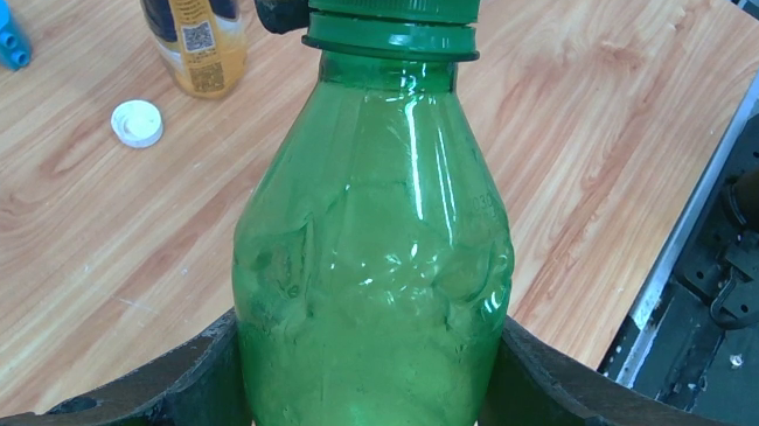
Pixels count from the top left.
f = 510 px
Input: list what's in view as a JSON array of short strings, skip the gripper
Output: ["green bottle", "white cap", "container with amber contents and dark label", "blue object", "wood-grain tabletop"]
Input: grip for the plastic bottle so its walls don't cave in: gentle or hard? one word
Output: gentle
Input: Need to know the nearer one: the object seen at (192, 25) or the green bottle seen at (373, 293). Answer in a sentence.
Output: The object seen at (192, 25) and the green bottle seen at (373, 293) differ in depth, and the closer of them is the green bottle.
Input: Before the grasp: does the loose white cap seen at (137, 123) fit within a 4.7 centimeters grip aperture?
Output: yes
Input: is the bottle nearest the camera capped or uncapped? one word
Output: capped
